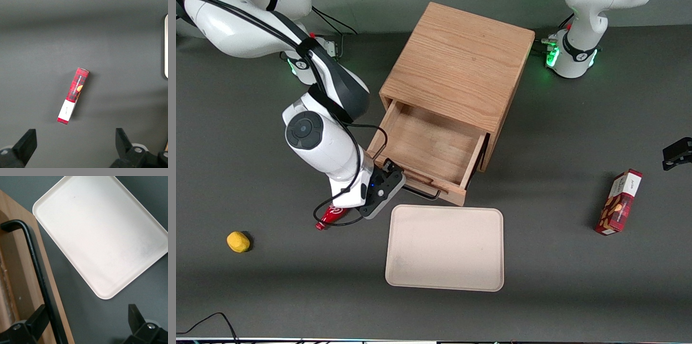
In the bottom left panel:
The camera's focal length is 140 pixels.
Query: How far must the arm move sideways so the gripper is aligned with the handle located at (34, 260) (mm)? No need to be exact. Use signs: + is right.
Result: -55
